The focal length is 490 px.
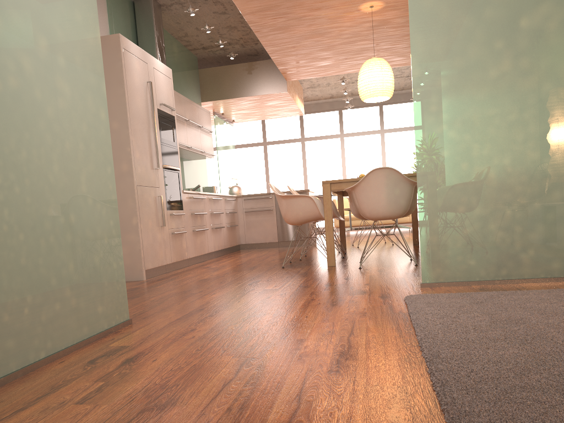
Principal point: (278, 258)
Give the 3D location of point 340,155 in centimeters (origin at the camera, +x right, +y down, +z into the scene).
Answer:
(160, -267, 1260)

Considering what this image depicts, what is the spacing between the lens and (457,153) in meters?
2.96

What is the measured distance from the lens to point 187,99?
692 centimetres

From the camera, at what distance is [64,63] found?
2.17 metres

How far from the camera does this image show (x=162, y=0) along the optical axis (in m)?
6.29

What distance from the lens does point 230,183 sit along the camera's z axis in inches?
405

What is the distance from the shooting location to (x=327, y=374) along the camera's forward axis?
1568mm

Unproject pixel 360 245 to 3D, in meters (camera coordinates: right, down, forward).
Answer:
(1.19, -0.19, 7.08)

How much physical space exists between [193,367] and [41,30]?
153 cm

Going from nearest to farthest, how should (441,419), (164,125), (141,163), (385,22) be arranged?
(441,419) → (141,163) → (164,125) → (385,22)

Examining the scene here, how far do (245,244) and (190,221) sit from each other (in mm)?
2211

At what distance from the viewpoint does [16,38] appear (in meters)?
1.88

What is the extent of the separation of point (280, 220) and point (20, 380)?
6.29m

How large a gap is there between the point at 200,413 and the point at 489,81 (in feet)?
8.53

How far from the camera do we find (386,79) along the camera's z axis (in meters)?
5.40

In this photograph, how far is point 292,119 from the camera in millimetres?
12739

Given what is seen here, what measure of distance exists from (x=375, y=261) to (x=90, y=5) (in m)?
3.30

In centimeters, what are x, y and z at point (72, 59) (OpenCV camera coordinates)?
(-95, -92, 223)

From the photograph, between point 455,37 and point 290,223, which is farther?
point 290,223

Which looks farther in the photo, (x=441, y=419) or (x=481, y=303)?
(x=481, y=303)

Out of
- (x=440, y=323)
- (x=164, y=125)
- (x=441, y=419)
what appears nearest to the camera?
(x=441, y=419)

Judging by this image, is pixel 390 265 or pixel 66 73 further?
pixel 390 265

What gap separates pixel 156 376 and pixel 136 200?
318 cm
